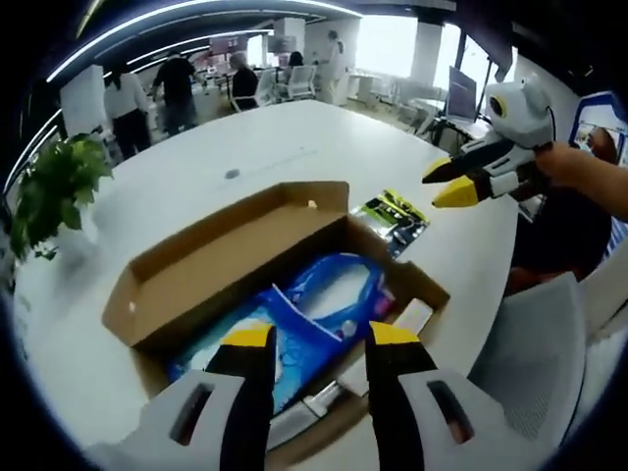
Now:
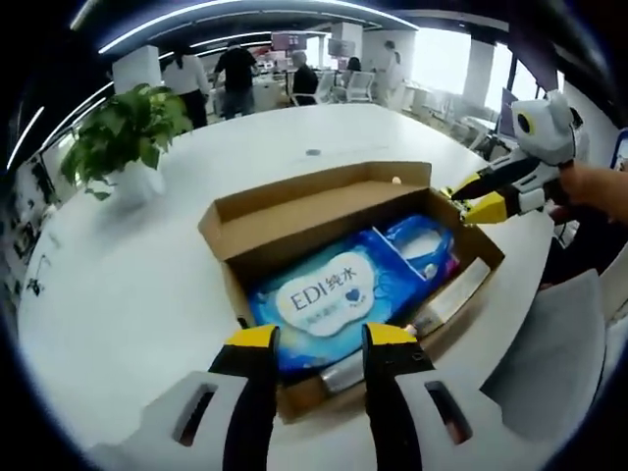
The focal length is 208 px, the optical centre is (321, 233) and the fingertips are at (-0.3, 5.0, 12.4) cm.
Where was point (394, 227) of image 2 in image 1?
[306, 272]
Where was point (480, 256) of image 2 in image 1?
[418, 297]
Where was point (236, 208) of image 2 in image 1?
[152, 265]
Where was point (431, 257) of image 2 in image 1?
[348, 312]
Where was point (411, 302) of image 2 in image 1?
[325, 368]
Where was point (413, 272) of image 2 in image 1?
[324, 333]
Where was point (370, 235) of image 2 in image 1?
[270, 296]
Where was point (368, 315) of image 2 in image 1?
[278, 383]
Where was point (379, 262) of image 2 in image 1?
[283, 325]
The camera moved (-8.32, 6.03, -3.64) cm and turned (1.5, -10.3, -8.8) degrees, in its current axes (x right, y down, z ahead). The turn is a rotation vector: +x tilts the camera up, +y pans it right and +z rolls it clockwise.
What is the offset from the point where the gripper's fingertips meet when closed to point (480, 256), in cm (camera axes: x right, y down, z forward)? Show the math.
In image 1: (418, 297)
Lens distortion: large, but it mostly cancels out here
Corrected for the turn = (418, 297) rotated by (-1.5, 10.3, 8.8) degrees = (456, 329)
Parallax in y = 329 - 256 = 73 px
Pixels from centre = 329 - 233 = 96 px
Depth = (focal length × move down - pixels from centre × move ahead) / parallax = (208 × 6.03 - 96 × (-3.64)) / 73 = (1254.24 - (-349.44)) / 73 = 1603.68 / 73 = 22.0 cm
Right of the camera ≈ 21.6 cm
Down from the camera ≈ 3.1 cm
Offset = (right, down, depth) - fingertips = (21.6, 3.1, 22.0) - (-0.3, 5.0, 12.4) = (21.9, -1.9, 9.6) cm
Would closing now pinch that exact spot? no
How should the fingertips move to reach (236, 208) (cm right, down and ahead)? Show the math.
In image 1: (152, 265)
Lens distortion: too large to triangulate
Depth by eye ≈ 31.1 cm
Right of the camera ≈ -13.5 cm
Down from the camera ≈ -4.1 cm
Offset = (right, down, depth) - fingertips = (-13.5, -4.1, 31.1) - (-0.3, 5.0, 12.4) = (-13.2, -9.1, 18.7) cm
Would closing now pinch that exact spot? no
